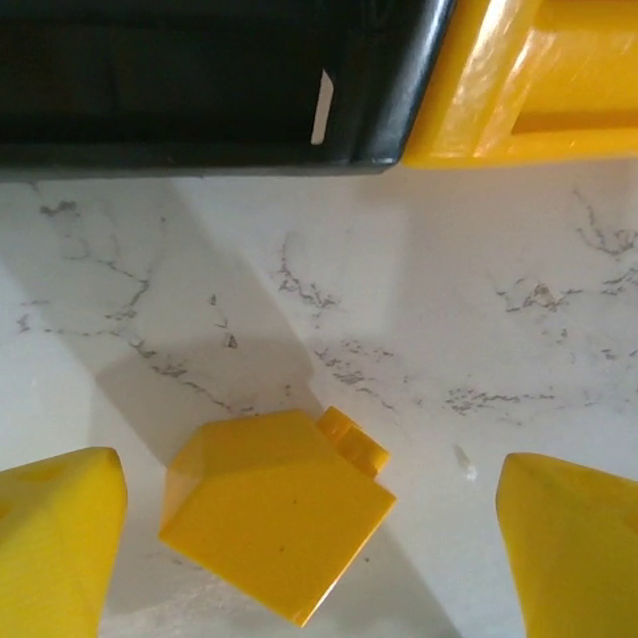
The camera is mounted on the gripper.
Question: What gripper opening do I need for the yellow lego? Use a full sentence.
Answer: For the yellow lego, the width is 0.041m.

